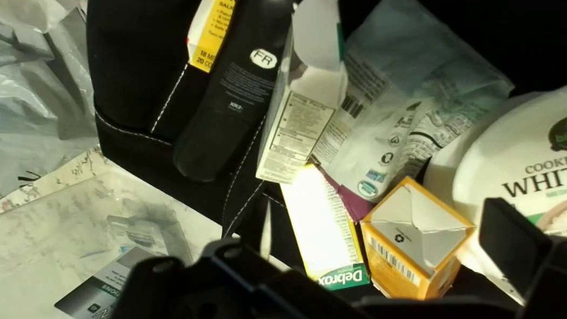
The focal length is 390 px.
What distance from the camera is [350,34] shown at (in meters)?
0.21

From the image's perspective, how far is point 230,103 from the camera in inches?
10.21

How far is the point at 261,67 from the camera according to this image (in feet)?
0.76

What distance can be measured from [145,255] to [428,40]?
37.6cm

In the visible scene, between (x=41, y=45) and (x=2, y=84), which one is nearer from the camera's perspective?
(x=2, y=84)

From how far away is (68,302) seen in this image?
1.236 feet

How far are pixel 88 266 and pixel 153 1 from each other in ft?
1.75

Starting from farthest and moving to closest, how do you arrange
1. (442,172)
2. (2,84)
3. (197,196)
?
(2,84) > (197,196) > (442,172)

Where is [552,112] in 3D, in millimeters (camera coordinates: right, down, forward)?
(125, -22, 177)

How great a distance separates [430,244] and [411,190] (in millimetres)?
34

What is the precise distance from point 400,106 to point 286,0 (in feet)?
0.26

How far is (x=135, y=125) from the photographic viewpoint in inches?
12.68

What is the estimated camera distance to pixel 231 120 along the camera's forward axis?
0.27 metres

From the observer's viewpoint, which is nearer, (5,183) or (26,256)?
(5,183)

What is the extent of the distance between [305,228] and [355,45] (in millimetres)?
150

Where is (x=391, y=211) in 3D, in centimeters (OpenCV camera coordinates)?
(6.3, 3.0, 22.5)

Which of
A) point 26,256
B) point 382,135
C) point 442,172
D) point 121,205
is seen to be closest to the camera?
point 382,135

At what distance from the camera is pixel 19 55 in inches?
17.07

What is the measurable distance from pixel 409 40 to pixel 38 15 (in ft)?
1.18

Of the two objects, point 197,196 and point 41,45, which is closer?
point 197,196

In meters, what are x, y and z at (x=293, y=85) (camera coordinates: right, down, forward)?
(0.005, -0.032, 0.170)

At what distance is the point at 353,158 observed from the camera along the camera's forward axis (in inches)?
8.89

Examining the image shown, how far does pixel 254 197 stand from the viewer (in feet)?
1.03
